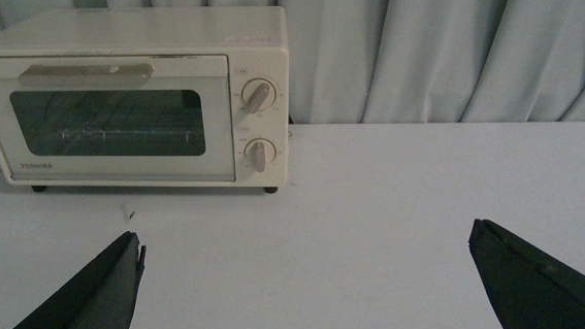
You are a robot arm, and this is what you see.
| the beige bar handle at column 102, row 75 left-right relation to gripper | Left. |
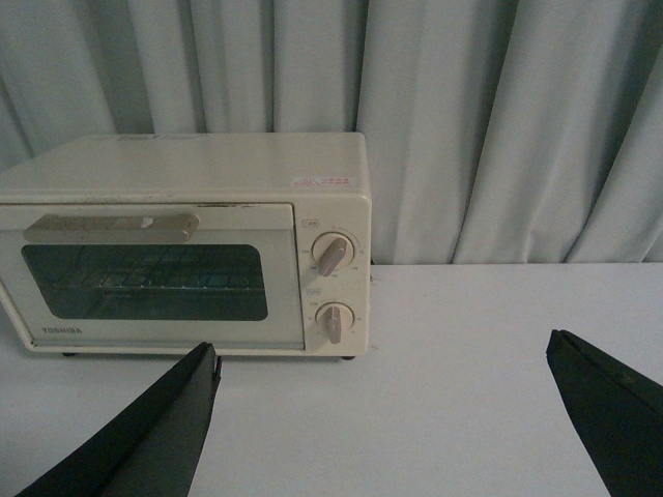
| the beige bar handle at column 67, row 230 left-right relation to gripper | Left. |
